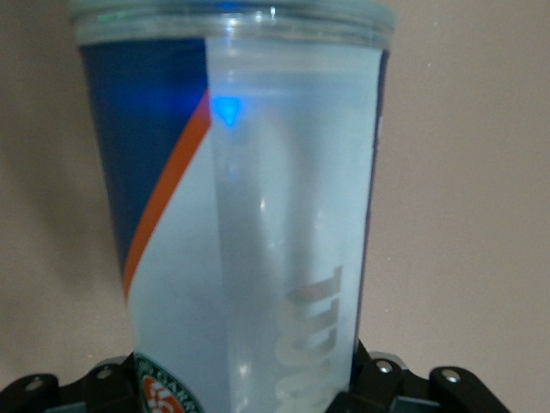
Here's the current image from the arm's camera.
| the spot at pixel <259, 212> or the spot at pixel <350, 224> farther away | the spot at pixel <350, 224> |
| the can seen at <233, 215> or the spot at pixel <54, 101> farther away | the spot at pixel <54, 101> |
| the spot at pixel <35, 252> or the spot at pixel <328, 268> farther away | the spot at pixel <35, 252> |
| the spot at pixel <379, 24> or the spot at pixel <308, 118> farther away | the spot at pixel <379, 24> |
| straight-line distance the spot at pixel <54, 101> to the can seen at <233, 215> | 12 cm |
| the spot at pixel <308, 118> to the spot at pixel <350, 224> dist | 4 cm |
